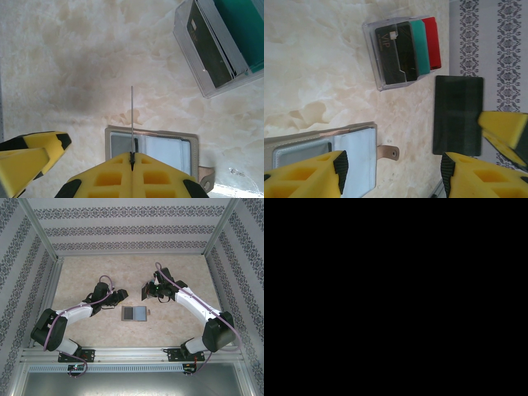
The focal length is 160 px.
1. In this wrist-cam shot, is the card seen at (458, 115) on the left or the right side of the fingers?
Right.
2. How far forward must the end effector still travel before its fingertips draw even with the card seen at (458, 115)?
Approximately 0.080 m.
